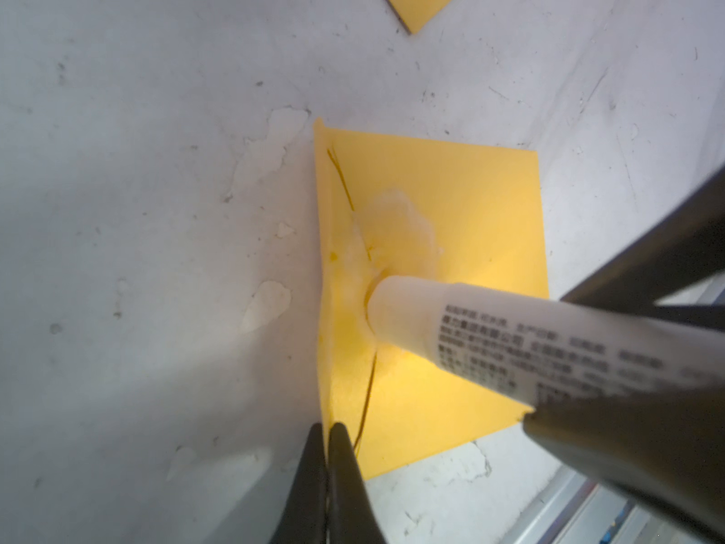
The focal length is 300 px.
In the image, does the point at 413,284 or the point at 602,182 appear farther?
the point at 602,182

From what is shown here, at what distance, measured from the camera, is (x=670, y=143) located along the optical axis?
20.8 centimetres

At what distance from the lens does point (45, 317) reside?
2.63 inches

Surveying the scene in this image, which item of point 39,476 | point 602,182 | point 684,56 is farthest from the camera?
point 684,56

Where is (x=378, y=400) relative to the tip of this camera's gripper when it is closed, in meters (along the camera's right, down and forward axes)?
(0.015, -0.008, 0.012)

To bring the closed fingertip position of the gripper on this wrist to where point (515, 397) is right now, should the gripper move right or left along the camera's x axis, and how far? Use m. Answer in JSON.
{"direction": "right", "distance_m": 0.046}

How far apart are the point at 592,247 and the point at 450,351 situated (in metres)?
0.127

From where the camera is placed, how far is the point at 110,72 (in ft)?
0.244

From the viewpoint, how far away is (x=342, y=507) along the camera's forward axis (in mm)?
64

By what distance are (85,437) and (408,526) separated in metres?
0.106

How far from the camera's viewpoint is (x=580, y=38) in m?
0.171

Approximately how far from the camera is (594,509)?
162 mm

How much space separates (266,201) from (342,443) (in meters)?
0.069

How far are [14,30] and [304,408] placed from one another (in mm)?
121

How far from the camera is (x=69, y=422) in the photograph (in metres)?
0.068

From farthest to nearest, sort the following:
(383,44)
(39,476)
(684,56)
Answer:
(684,56)
(383,44)
(39,476)

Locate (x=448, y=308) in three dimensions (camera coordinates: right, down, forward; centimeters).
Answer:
(2.3, 0.9, 8.6)

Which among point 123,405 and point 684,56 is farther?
point 684,56

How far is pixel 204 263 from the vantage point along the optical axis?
0.084 metres

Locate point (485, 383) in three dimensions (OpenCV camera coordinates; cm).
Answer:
(3.1, 2.6, 8.1)

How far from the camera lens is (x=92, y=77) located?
0.072 meters

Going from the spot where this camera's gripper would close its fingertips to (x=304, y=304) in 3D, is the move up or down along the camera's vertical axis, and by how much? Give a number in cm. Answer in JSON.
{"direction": "up", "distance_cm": 4.0}

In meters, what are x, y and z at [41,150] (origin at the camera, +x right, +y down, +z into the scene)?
(-0.080, -0.028, 0.067)

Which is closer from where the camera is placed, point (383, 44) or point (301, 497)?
point (301, 497)

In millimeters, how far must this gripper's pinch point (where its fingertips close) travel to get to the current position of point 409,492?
40

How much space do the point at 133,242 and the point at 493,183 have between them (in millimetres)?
133

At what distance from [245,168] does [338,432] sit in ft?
0.256
